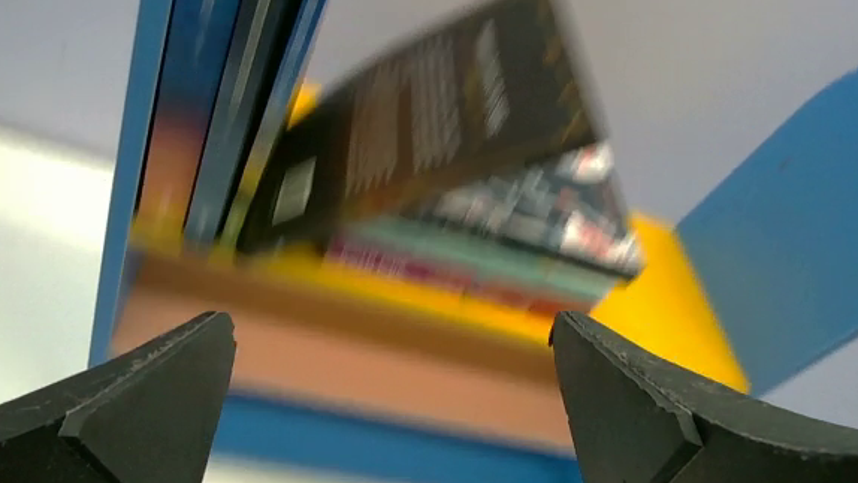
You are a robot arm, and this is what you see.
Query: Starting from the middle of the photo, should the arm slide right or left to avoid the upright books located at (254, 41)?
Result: right
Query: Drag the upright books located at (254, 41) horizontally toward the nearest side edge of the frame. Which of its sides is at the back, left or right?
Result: right
